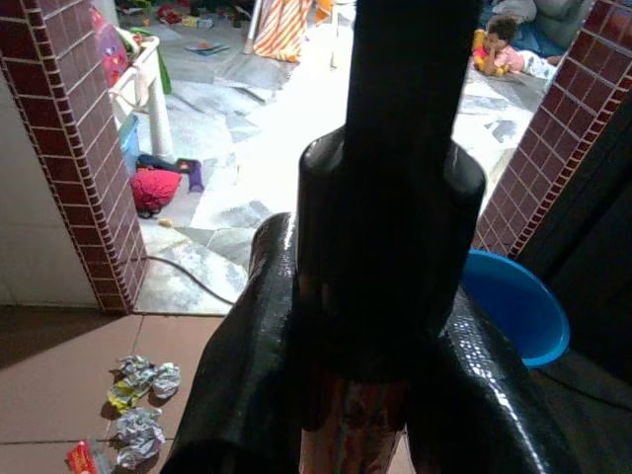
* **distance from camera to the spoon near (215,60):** spoon not found
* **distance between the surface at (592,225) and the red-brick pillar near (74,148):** 99.2 cm
